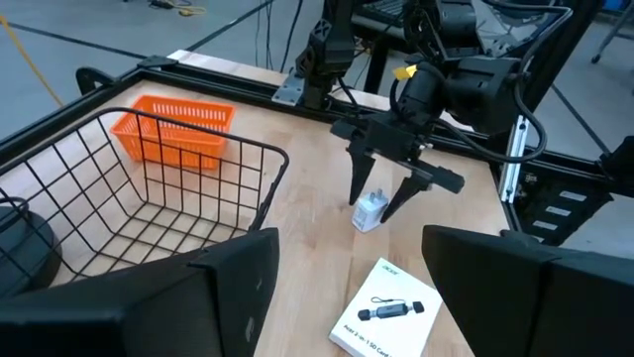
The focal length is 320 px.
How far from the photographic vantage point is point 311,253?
1.320 ft

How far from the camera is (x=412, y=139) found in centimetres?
34.9

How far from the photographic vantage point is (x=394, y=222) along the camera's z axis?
465 millimetres

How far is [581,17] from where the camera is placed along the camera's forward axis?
1.485 ft

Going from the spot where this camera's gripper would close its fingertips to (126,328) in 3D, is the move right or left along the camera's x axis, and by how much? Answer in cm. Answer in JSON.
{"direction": "left", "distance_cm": 3.4}

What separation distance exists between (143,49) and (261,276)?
3425mm

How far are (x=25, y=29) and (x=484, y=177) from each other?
3838mm

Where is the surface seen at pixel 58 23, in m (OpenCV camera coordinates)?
(-2.462, -1.494, 2.993)

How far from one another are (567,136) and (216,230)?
3.221m

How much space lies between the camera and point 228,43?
323.2 centimetres

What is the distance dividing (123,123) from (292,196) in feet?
0.860

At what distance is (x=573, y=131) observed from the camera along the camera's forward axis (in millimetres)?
2790

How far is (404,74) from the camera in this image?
38.6cm

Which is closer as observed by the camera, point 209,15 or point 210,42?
point 210,42

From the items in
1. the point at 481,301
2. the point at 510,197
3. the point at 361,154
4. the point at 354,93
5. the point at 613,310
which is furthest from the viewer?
the point at 354,93

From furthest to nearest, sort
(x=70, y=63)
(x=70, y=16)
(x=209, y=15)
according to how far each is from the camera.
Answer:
(x=209, y=15), (x=70, y=16), (x=70, y=63)

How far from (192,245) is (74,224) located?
0.143 metres

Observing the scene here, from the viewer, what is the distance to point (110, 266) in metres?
0.348

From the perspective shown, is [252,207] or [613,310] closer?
[613,310]

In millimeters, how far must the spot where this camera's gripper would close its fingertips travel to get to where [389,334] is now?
260

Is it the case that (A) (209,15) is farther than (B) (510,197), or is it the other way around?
(A) (209,15)

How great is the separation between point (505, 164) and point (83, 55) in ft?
10.653

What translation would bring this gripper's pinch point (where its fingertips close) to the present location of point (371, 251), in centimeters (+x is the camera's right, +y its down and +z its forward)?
(5.8, 7.2, 31.0)

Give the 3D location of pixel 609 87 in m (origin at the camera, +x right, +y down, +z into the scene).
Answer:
(3.298, -1.069, 3.609)

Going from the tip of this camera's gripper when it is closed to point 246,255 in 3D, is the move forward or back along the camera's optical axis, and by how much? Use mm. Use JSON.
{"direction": "back", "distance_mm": 31}

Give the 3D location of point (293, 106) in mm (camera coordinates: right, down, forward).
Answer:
(-52, -149, 636)

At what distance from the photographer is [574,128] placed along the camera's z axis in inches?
111.38
